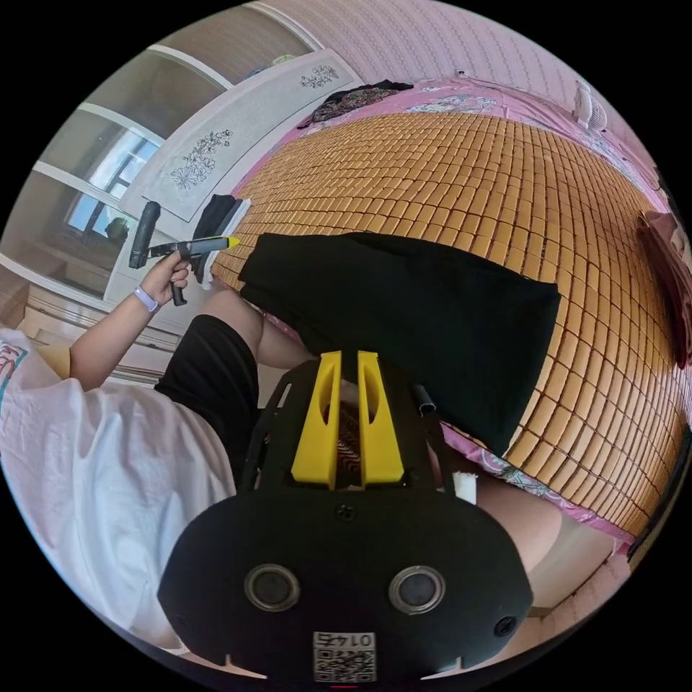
Query: Is it more than 70 cm from the camera to the point at (203,206)?
1. Yes
2. No
Result: 1. Yes
Query: Is it more than 10 cm from the camera to the point at (411,250)?
1. Yes
2. No
Result: 1. Yes
Query: Is it more than 95 cm from the camera to the point at (269,340)?
1. Yes
2. No
Result: 2. No
